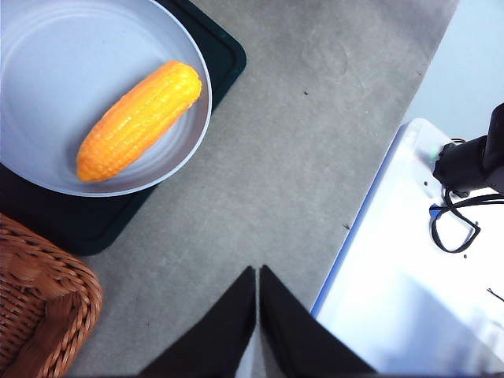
What's the actual width across the orange-yellow corn at (139,118) (mm)? Just the number.
Answer: 47
At what distance from the camera does the flat black tray at (95,224) appear (mm)? Just the number.
Answer: 319
Work out how long the orange-yellow corn at (139,118) is. (in mm) Just the number.
Answer: 139
